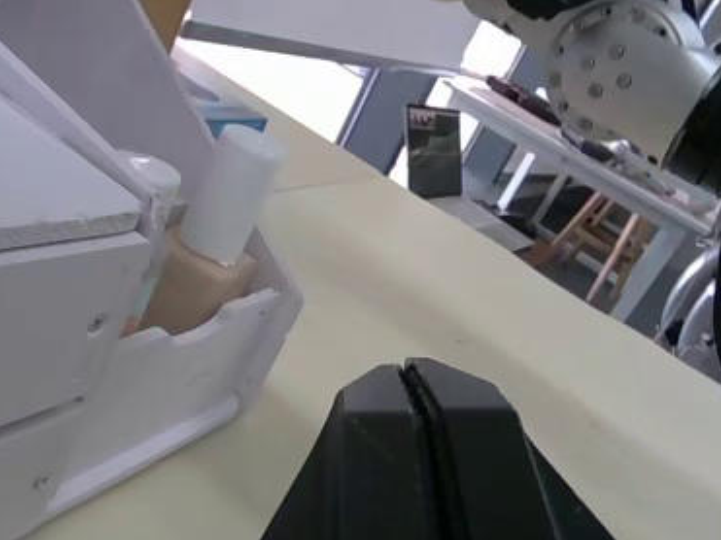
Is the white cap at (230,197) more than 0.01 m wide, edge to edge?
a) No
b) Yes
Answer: b)
